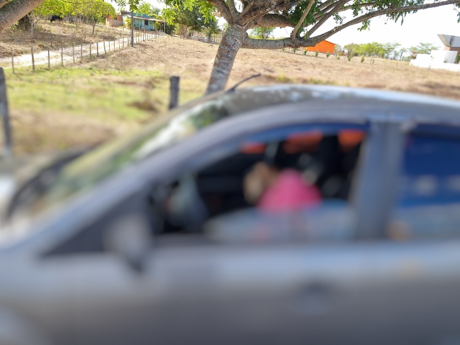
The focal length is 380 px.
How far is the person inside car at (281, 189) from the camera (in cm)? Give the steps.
Opposite edges: (243, 181), (320, 199)
Actual span: about 38.9 cm
Span in the image = sqrt((320 - 243)^2 + (199 - 181)^2) = 79 px
Distance from the camera = focal length * actual span / span in the image = 380 * 38.9 / 79 = 187.1 cm
